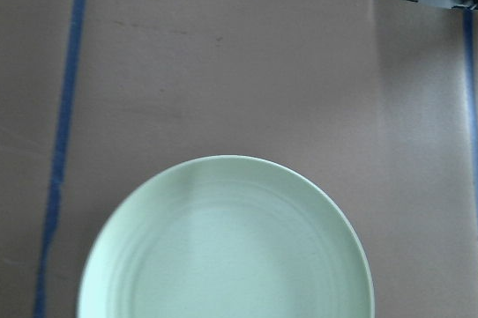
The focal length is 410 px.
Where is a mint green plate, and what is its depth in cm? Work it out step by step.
Location: (228, 245)
Endpoints: (80, 288), (371, 277)
Apparent span = sqrt((371 - 80)^2 + (288 - 277)^2) = 291 px
Real span: about 23.0 cm
Distance = focal length * real span / apparent span = 410 * 23.0 / 291 = 32.4 cm
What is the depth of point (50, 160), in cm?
31.8
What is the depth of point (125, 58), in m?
0.346
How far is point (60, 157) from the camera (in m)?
0.320
